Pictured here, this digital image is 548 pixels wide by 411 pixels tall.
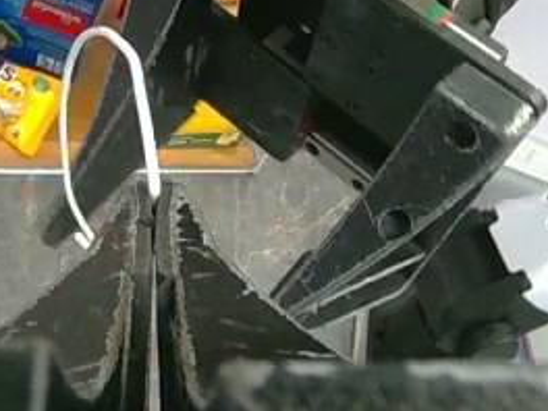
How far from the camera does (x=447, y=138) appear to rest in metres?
0.20

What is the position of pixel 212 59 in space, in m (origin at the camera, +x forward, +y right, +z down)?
(0.270, -0.021, -0.049)

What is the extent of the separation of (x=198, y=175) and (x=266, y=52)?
1.440 ft

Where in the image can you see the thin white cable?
(148, 129)

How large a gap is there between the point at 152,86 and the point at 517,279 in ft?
1.15

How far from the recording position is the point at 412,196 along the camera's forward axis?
0.21m

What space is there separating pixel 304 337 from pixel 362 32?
146 millimetres

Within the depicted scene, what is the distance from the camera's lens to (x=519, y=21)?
0.80 meters

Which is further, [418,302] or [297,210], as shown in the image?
[297,210]

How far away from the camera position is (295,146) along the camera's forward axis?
0.914 feet

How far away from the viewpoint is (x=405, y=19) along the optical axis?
20.4cm

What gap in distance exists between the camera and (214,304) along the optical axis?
0.308 ft

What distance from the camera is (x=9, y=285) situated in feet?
1.85

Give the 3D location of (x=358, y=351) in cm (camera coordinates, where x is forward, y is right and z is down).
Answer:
(65.0, 6.1, 10.9)

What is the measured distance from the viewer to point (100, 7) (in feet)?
2.14

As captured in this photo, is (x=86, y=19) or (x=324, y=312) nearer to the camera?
(x=324, y=312)

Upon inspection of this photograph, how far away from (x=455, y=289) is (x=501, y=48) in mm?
365
